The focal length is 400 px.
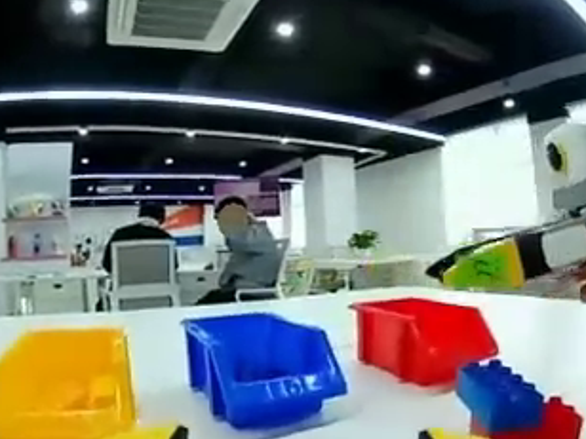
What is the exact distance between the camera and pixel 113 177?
5361 millimetres

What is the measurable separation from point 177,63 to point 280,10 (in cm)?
118.8

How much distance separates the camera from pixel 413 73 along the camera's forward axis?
157.03 inches

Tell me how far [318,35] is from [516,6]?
5.720 feet

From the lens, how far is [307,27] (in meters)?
3.119

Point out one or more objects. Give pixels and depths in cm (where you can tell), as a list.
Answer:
- yellow bin [59, 396]: 33.5 cm
- red bin [423, 335]
- blue bin [265, 367]: 45.4 cm

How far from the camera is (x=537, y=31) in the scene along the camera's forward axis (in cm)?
291.4

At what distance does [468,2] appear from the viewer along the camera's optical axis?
8.783 feet

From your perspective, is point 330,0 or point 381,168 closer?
point 330,0

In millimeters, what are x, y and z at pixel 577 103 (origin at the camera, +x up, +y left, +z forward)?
(1488, -3458, 3865)

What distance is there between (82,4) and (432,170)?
15.704ft

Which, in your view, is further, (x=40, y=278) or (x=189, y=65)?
(x=189, y=65)

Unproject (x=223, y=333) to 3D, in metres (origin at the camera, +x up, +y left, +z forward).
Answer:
(-0.134, 0.082, 0.456)

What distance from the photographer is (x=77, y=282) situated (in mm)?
2779

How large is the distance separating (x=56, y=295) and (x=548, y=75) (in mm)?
5149

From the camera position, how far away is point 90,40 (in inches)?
110.49

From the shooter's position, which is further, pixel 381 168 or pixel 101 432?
pixel 381 168

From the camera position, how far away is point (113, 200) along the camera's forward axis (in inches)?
213.26
